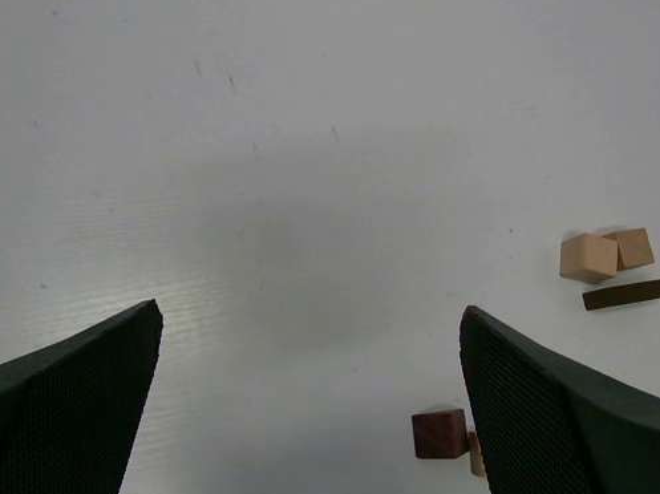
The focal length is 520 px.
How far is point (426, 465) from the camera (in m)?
0.362
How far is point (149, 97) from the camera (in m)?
0.382
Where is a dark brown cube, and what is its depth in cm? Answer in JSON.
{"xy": [440, 433], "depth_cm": 36.0}
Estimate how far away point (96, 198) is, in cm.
35.7
